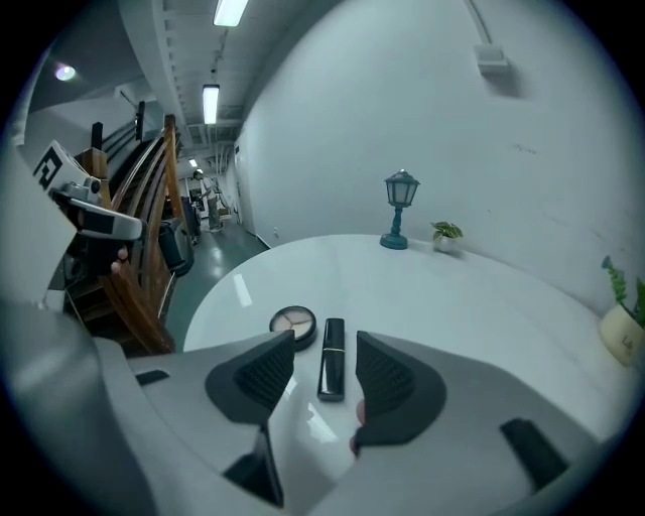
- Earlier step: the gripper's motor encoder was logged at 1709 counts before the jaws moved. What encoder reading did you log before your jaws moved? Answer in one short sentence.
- The encoder reading was 1709 counts.
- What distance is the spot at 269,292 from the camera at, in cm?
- 22.0 cm
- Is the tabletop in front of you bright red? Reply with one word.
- No
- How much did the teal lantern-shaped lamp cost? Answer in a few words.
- Can't tell from the photo.
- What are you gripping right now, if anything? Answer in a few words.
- Nothing; the jaws are open.
